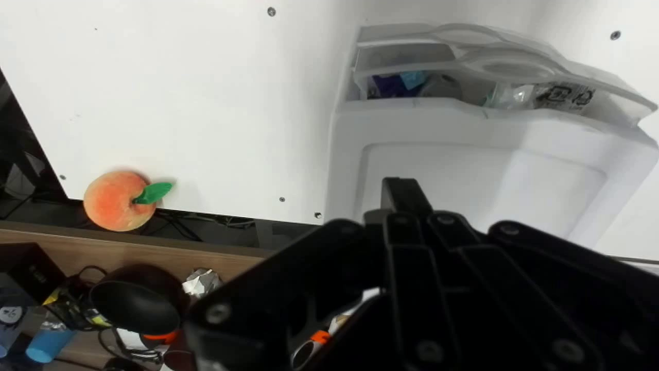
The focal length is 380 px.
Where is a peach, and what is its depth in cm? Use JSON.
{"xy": [120, 215], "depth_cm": 44.1}
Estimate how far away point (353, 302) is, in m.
0.123
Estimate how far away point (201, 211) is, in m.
0.510
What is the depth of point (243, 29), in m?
0.358
